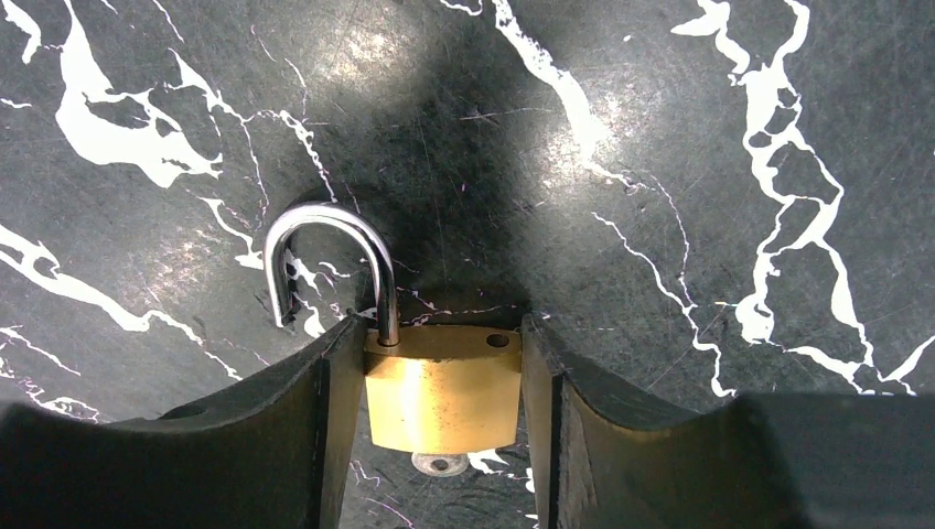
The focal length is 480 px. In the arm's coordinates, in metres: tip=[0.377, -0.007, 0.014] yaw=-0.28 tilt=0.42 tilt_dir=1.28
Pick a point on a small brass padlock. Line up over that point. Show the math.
Small brass padlock: pixel (439, 368)
Going straight down, the gripper lands at: (443, 325)
Error right in the picture: about -0.001 m
Error up in the picture: about -0.005 m
Picture right, in the arm's axes = (cos(yaw), sin(yaw)) = (cos(-0.28), sin(-0.28)) = (0.961, -0.276)
Picture up, in the arm's axes = (-sin(yaw), cos(yaw)) = (0.276, 0.961)
Move = error right * picture right + error up * picture up = -0.001 * (0.961, -0.276) + (-0.005) * (0.276, 0.961) = (-0.002, -0.005) m
New position = tip + move = (0.377, -0.007) + (-0.002, -0.005) = (0.375, -0.012) m
Length of the move = sqrt((-0.002)^2 + (-0.005)^2) = 0.005 m
Lined up before the move (within 0.02 m)? 0.005 < 0.02, so yes
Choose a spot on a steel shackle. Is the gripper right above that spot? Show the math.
Steel shackle: pixel (307, 214)
Going straight down, the gripper lands at: (443, 325)
Error right in the picture: about -0.037 m
Error up in the picture: about 0.037 m
Picture right, in the arm's axes = (cos(yaw), sin(yaw)) = (cos(-0.28), sin(-0.28)) = (0.961, -0.276)
Picture up, in the arm's axes = (-sin(yaw), cos(yaw)) = (0.276, 0.961)
Move = error right * picture right + error up * picture up = -0.037 * (0.961, -0.276) + 0.037 * (0.276, 0.961) = (-0.025, 0.046) m
New position = tip + move = (0.377, -0.007) + (-0.025, 0.046) = (0.352, 0.039) m
Length of the move = sqrt((-0.025)^2 + 0.046^2) = 0.052 m
Lined up (within 0.02 m)? 0.052 >= 0.02, so no
